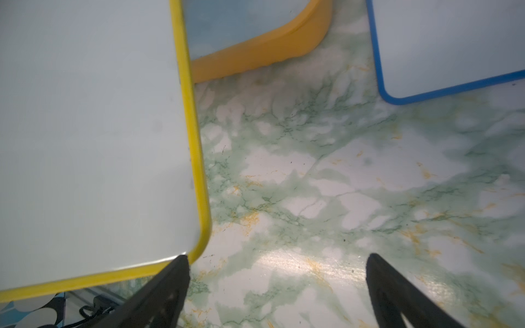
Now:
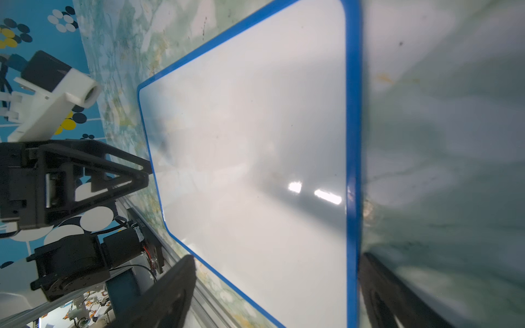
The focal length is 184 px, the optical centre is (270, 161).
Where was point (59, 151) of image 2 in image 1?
moved
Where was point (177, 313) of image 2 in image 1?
on the gripper
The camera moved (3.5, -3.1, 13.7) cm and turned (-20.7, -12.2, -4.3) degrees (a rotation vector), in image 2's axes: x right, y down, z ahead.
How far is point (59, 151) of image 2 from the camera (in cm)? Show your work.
In image 1: it moved, so can't triangulate
Estimated depth ≈ 16.2 cm
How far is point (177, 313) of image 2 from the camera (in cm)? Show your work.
In image 1: it moves with the camera, so can't triangulate
Estimated depth ≈ 8.4 cm
